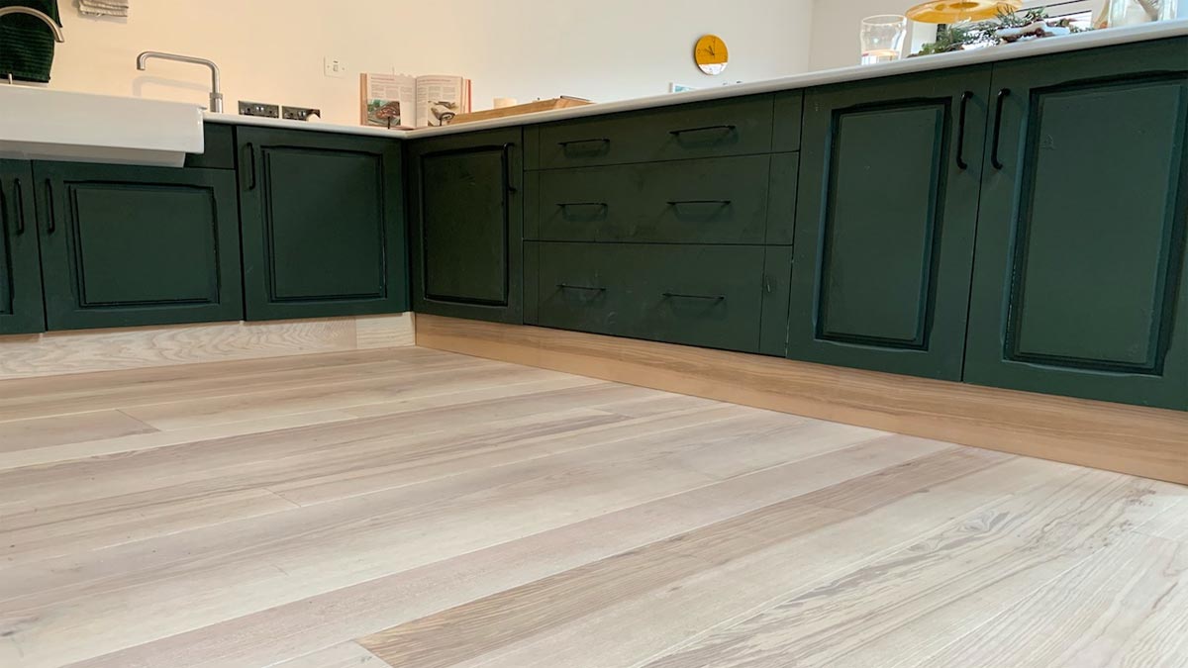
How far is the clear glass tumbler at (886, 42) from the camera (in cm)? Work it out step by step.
Endpoints: (882, 14), (882, 62)
True size ≈ 12.3 cm
Size in the image = 62 − 14 = 48 px
Focal length ≈ 730 px
Distance = focal length × true size / size in the image = 730 × 12.3 / 48 = 187.1 cm
